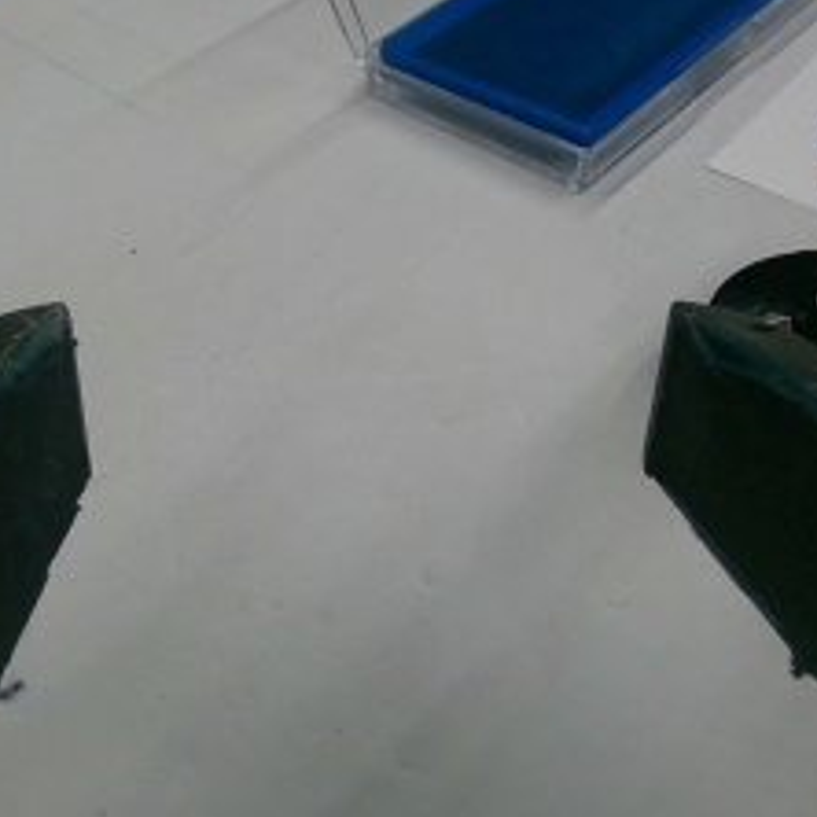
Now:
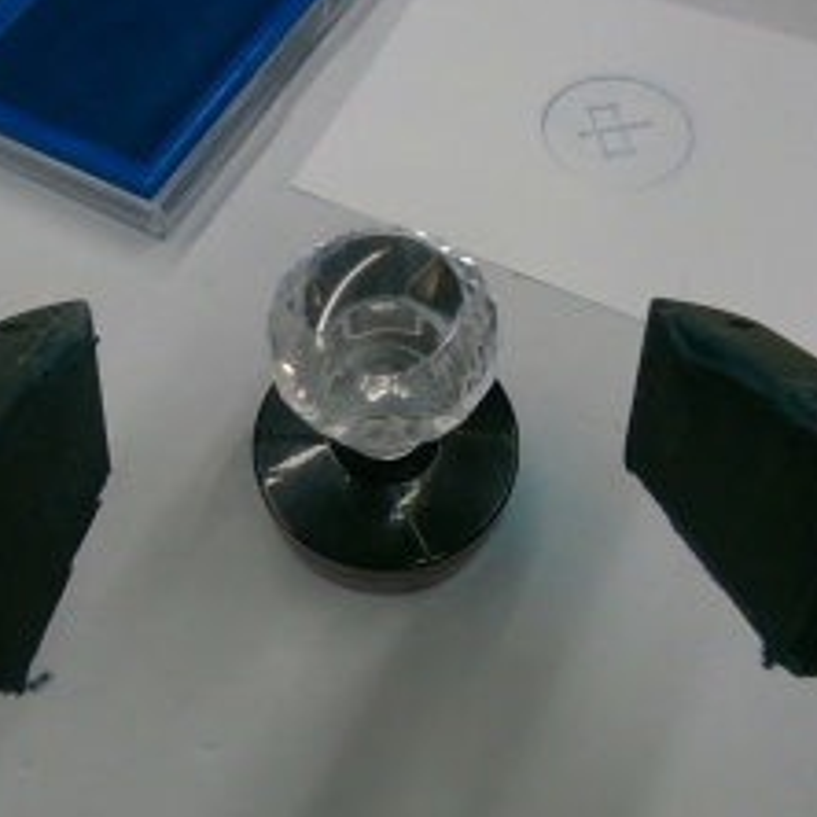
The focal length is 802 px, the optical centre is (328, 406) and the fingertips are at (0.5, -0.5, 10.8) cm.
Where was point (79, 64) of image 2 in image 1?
[521, 48]
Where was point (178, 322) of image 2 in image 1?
[592, 257]
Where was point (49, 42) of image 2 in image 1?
[496, 31]
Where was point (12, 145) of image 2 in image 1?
[458, 100]
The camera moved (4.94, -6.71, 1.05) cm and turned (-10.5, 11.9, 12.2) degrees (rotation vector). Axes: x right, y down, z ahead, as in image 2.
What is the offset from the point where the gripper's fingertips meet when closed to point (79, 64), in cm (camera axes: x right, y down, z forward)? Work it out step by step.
Match in image 1: (521, 48)
Lens distortion: small
Corrected for the turn = (521, 48) rotated by (10.5, -11.9, -12.2) degrees = (260, -155)
Disparity in y = -155 - 64 = -219 px
Pixels from centre = -155 - 406 = -561 px
Depth = (focal length * move down - pixels from centre * move ahead) / disparity = (802 * (-6.71) - (-561) * 1.05) / (-219) = (-5381.42 - (-589.05)) / (-219) = -4792.37 / (-219) = 21.9 cm
Right of the camera = (x - centre x) * depth / focal length = (79 - 328) * 21.9 / 802 = -6.8 cm
Down from the camera = (y - centre y) * depth / focal length = (64 - 406) * 21.9 / 802 = -9.3 cm
From the fingertips = (right, down, depth) - fingertips = (-6.8, -9.3, 21.9) - (0.5, -0.5, 10.8) = (-7.3, -8.8, 11.1) cm
Between the fingers? no
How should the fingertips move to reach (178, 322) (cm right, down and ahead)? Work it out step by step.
Match in image 1: (592, 257)
Lens distortion: small
Corrected for the turn = (592, 257) rotated by (10.5, -11.9, -12.2) degrees = (374, 71)
Disparity in y = 71 - 322 = -251 px
Pixels from centre = 71 - 406 = -335 px
Depth = (focal length * move down - pixels from centre * move ahead) / disparity = (802 * (-6.71) - (-335) * 1.05) / (-251) = (-5381.42 - (-351.75)) / (-251) = -5029.67 / (-251) = 20.0 cm
Right of the camera = (x - centre x) * depth / focal length = (178 - 328) * 20.0 / 802 = -3.7 cm
Down from the camera = (y - centre y) * depth / focal length = (322 - 406) * 20.0 / 802 = -2.1 cm
From the fingertips = (right, down, depth) - fingertips = (-3.7, -2.1, 20.0) - (0.5, -0.5, 10.8) = (-4.2, -1.6, 9.2) cm
Between the fingers? no
